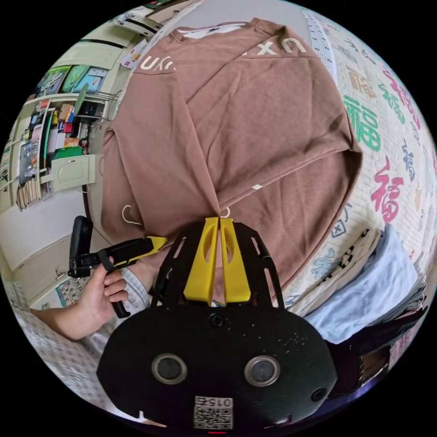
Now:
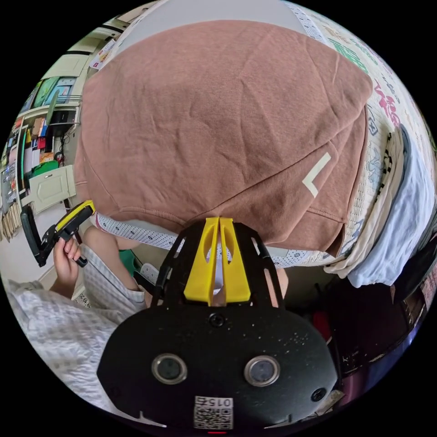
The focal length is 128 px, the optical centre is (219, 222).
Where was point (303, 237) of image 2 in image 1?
hidden
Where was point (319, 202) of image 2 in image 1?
hidden
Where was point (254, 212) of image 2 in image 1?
hidden
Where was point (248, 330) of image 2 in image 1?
on the gripper
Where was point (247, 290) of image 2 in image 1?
on the gripper
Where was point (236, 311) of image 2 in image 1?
on the gripper
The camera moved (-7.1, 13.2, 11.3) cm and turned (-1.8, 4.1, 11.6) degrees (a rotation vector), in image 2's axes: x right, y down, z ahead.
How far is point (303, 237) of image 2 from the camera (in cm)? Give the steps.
In image 1: hidden, so can't triangulate
Depth by eye ≈ 17.3 cm
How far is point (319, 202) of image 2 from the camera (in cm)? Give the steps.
In image 1: hidden, so can't triangulate
Depth by eye ≈ 14.8 cm
